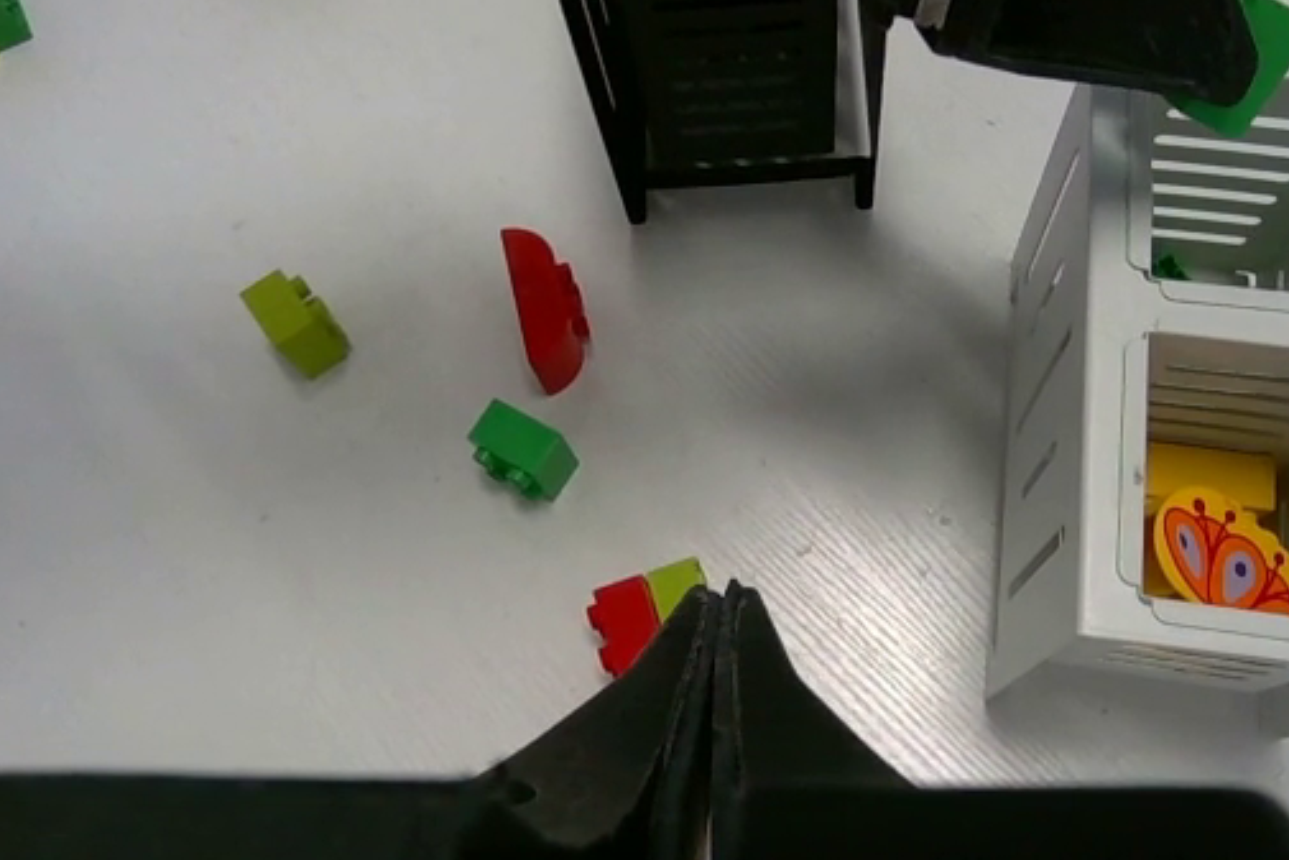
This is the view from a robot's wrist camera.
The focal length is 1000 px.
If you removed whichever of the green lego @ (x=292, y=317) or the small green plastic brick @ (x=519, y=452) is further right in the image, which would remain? the green lego
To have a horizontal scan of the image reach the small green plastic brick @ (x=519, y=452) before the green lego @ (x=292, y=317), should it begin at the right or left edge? right
